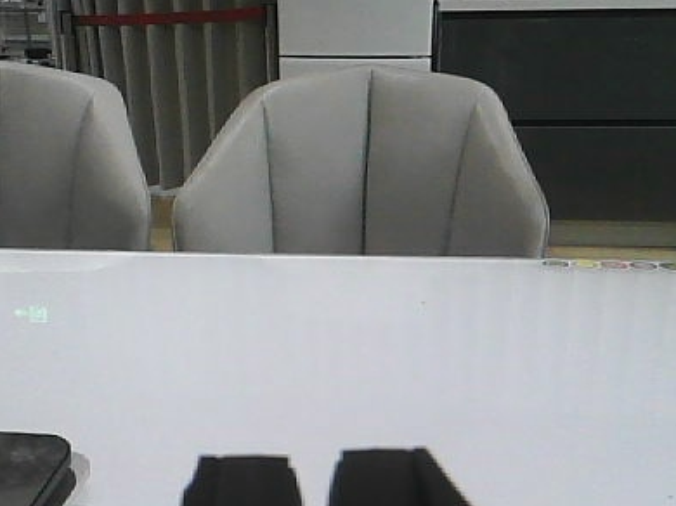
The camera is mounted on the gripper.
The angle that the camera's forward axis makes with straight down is 73 degrees.
